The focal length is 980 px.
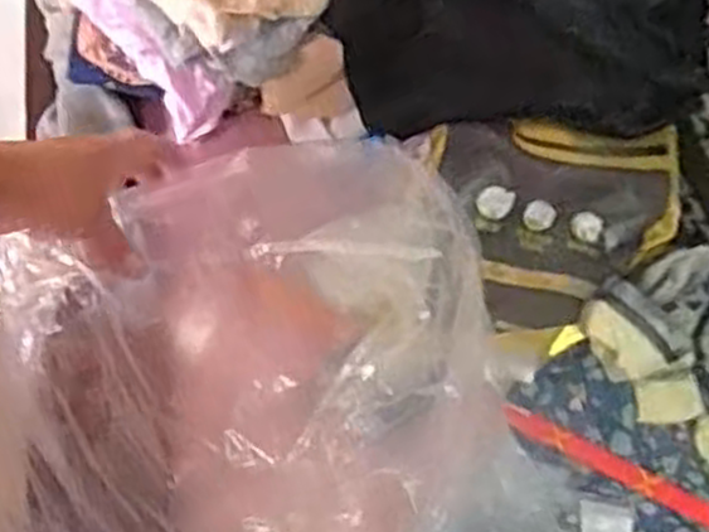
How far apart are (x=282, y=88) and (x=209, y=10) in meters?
0.089

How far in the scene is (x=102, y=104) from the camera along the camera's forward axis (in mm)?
719

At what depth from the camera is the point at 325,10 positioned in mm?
657

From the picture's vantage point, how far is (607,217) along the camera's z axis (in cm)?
62.3

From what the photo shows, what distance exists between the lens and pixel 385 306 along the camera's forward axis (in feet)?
1.688

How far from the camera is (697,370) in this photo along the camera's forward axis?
2.109ft

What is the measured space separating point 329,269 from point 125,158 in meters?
0.131

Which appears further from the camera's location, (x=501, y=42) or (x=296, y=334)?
(x=501, y=42)

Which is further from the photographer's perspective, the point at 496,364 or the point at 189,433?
the point at 496,364

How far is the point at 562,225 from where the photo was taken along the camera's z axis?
61.7 cm

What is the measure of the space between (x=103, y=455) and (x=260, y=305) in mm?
143

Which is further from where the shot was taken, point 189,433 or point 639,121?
point 639,121

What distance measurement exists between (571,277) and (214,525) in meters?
0.259

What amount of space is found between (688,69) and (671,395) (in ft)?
0.659

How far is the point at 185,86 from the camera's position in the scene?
66.1 cm

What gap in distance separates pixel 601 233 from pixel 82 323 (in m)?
0.322

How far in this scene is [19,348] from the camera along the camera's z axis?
1.991ft

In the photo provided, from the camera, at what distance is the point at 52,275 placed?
60.4 cm

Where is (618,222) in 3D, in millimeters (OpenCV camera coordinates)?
(156, -25, 626)

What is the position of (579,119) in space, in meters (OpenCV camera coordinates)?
(0.135, -0.089, 0.634)

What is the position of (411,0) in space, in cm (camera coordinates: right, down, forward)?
(3.4, -16.9, 65.0)
